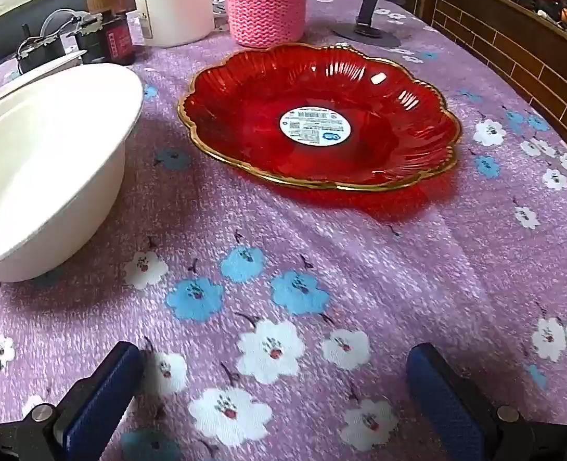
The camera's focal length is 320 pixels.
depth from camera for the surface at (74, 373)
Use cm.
roughly 9.2 centimeters
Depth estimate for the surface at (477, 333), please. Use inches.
roughly 4.2 inches
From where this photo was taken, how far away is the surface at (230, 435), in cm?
roughly 8.5 centimeters
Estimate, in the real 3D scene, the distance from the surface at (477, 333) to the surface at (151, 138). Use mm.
roughly 192 millimeters
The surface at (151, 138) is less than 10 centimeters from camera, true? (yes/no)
no
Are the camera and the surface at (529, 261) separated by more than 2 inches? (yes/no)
yes
